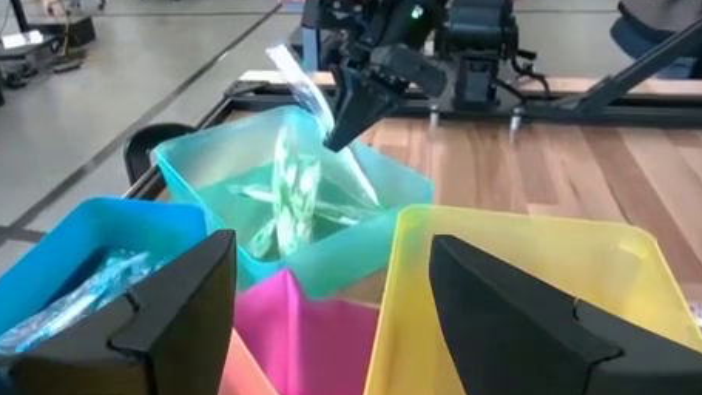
Robot, how far forward along the approach axis is the yellow bin at x=580, y=259 from your fingertips? Answer in a sentence.
The along-axis distance from the fingertips to the yellow bin at x=580, y=259 works out to 0.261 meters.
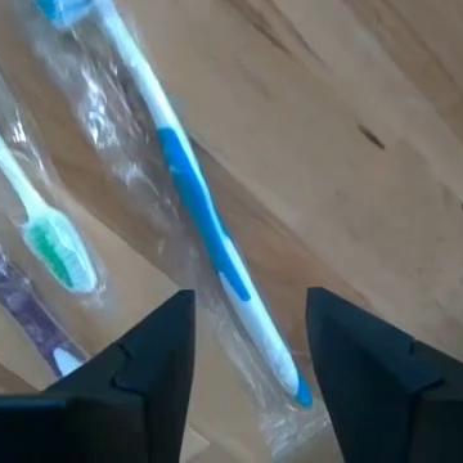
Robot, how far forward along the approach axis is the blue-and-white toothbrush at x=216, y=241 from your fingertips? Answer in a sentence.
The along-axis distance from the fingertips to the blue-and-white toothbrush at x=216, y=241 works out to 0.034 meters.
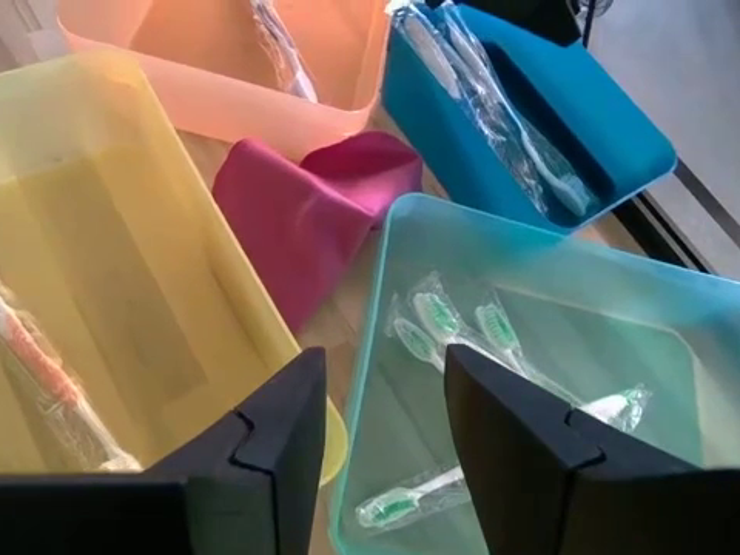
Robot, how far forward along the approach axis is the orange accent at x=13, y=333 from your fingertips? Answer in a sentence.
The along-axis distance from the fingertips to the orange accent at x=13, y=333 works out to 0.133 meters.
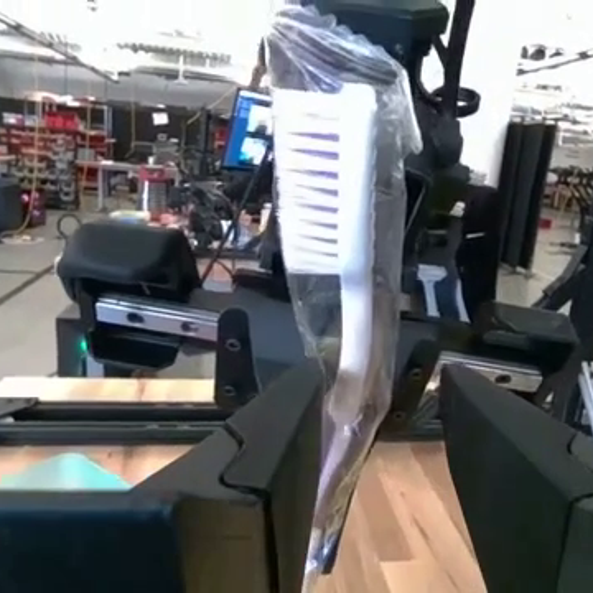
Robot, how far forward along the approach axis is the held toothbrush at x=340, y=247 from your fingertips? Answer in a sentence.
The along-axis distance from the fingertips to the held toothbrush at x=340, y=247 works out to 0.024 meters.
